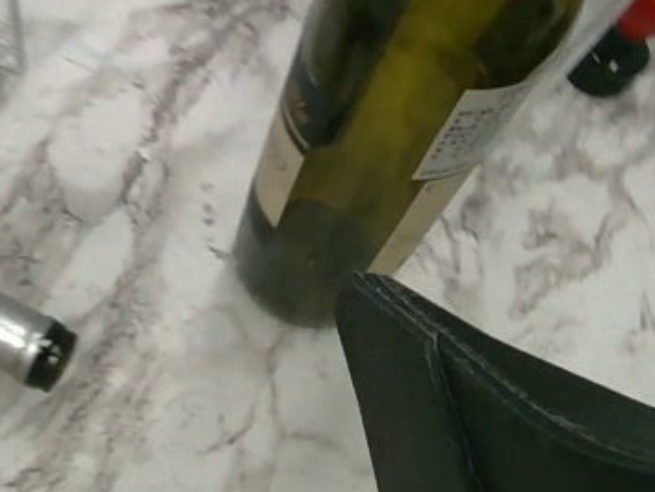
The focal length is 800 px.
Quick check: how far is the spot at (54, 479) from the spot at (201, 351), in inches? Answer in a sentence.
Going straight from the spot at (54, 479) to the spot at (201, 351) covers 3.4 inches.
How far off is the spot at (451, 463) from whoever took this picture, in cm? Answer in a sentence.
Seen from the camera, the spot at (451, 463) lies at a depth of 10.9 centimetres.
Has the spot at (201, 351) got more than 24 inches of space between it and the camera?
no
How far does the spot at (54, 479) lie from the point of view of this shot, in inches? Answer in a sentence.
The distance from the camera to the spot at (54, 479) is 13.1 inches.
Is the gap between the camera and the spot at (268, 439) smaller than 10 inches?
no
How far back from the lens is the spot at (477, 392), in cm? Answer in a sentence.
In camera coordinates, the spot at (477, 392) has a depth of 10.1 centimetres.
